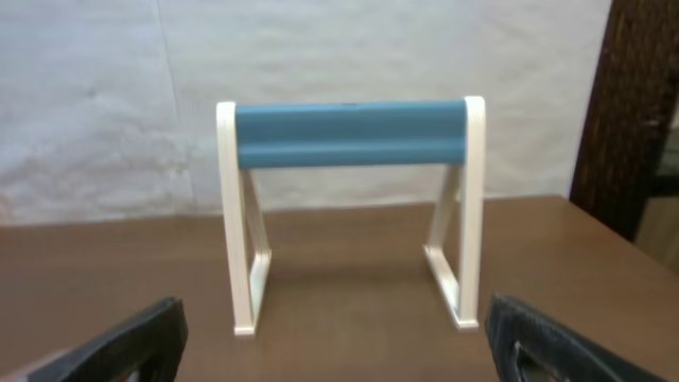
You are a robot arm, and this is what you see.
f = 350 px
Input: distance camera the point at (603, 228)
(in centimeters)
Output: Estimated at 59.7 cm.
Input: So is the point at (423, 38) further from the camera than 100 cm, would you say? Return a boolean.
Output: false
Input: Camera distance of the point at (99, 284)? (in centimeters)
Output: About 49.1 cm from the camera.
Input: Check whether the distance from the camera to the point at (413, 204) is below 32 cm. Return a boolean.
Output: false
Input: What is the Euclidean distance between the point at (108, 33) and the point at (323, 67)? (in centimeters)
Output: My estimate is 36.0 cm.
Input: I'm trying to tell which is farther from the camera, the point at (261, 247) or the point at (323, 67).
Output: That would be the point at (323, 67).
